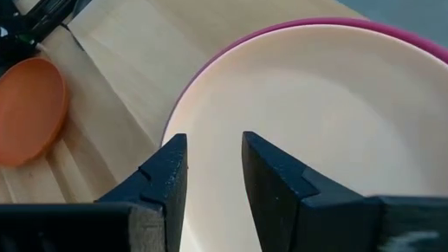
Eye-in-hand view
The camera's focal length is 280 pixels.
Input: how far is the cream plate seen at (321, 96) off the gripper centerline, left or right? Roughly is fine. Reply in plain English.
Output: Roughly 77 mm to the right for the cream plate seen at (321, 96).
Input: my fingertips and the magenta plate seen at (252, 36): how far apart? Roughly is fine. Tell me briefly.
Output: I estimate 116 mm.
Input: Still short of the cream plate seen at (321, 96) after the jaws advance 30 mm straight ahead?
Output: Yes.
